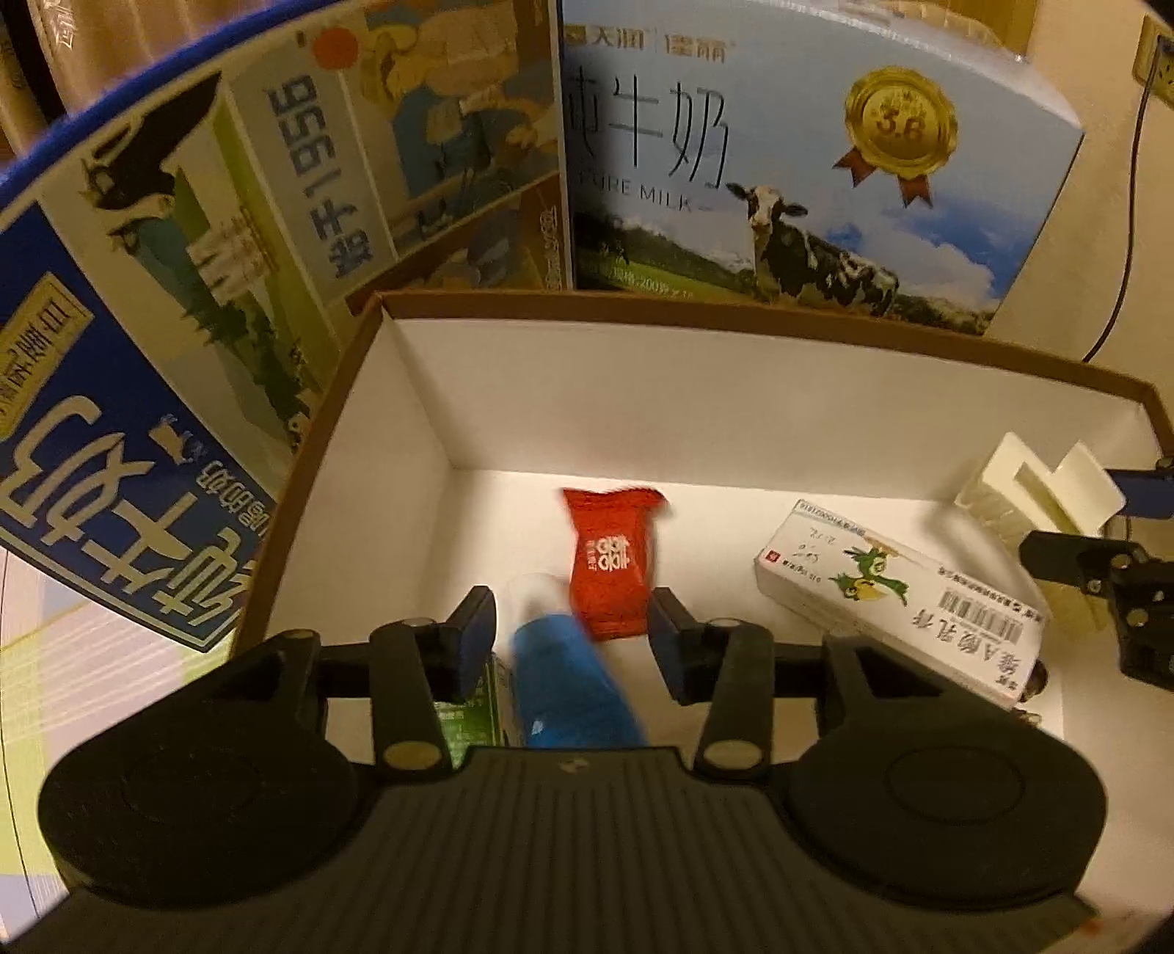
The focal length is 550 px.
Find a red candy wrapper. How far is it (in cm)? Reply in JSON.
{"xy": [613, 555], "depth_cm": 21.9}
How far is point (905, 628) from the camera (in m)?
0.171
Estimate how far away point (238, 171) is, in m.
0.118
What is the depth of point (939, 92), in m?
0.131
